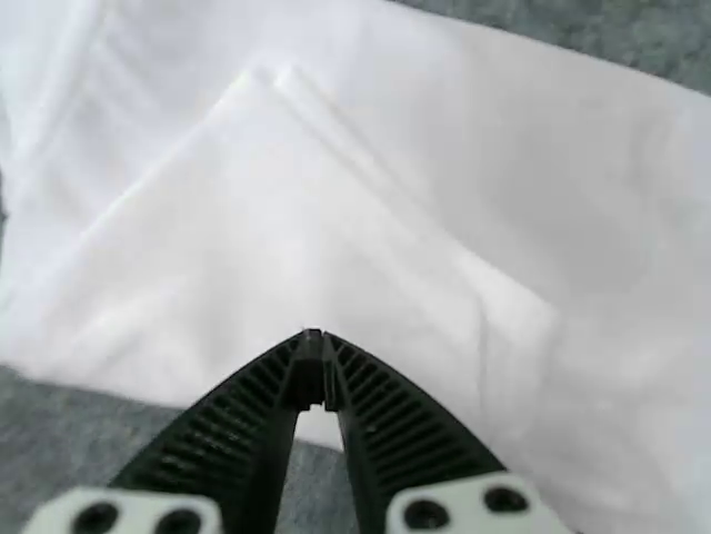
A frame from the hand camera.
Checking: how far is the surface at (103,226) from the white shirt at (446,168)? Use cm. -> Around 10.6 centimeters.
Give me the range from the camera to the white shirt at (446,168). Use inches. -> About 6.3 inches.
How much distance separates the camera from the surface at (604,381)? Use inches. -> The camera is 6.7 inches from the surface at (604,381).
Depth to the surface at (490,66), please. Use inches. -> About 6.3 inches.
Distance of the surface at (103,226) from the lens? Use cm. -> Maybe 15.0 centimeters.
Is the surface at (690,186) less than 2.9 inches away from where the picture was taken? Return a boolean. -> False
